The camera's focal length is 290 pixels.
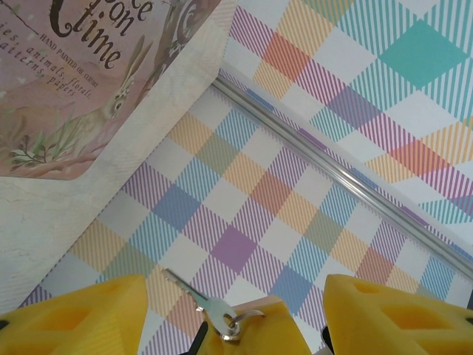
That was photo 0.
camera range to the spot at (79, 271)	25 inches
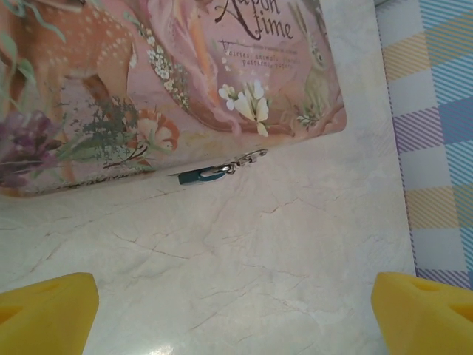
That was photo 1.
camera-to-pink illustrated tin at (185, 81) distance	5 inches
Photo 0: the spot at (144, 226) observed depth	27 inches
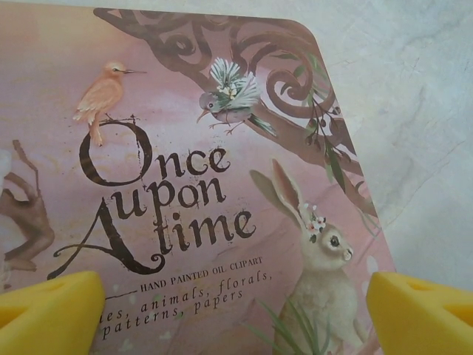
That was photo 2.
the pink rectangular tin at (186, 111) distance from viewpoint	5 inches
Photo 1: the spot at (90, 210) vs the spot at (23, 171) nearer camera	The spot at (23, 171)
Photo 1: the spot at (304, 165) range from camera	14 inches
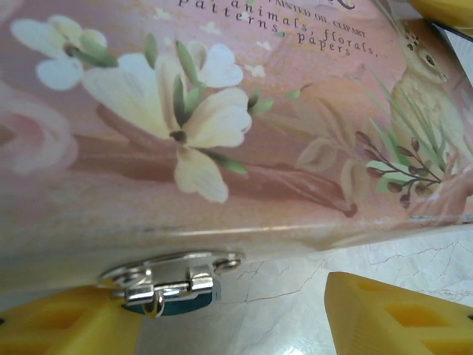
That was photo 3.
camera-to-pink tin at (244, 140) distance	2 inches
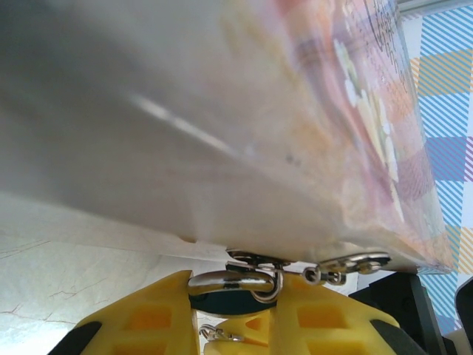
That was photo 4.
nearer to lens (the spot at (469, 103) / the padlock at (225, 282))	The padlock at (225, 282)
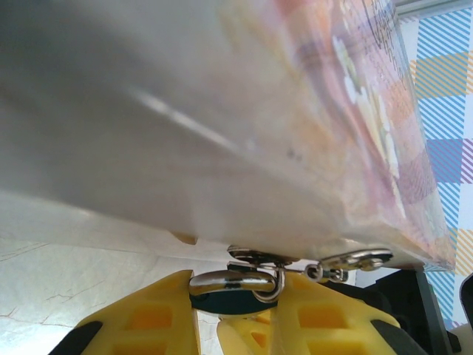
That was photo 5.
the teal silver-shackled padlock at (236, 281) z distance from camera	3 inches
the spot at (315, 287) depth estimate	3 inches
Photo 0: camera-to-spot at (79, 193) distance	18 inches
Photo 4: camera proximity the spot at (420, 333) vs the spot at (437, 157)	The spot at (420, 333)
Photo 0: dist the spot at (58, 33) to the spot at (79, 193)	16 inches
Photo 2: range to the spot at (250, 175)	5 inches
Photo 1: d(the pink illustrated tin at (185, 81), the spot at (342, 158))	14 inches
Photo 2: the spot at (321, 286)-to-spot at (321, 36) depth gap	7 inches
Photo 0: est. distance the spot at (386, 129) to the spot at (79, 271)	29 inches
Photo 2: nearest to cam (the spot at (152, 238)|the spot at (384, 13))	The spot at (152, 238)
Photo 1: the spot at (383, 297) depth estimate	3 inches
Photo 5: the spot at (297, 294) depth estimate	3 inches
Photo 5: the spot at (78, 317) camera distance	5 inches
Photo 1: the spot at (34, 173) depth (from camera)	3 inches
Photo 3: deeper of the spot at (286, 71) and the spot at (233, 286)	The spot at (233, 286)
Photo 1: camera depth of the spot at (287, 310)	11 inches
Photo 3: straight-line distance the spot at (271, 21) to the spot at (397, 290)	3 inches
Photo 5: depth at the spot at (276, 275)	3 inches
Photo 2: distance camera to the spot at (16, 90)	4 inches
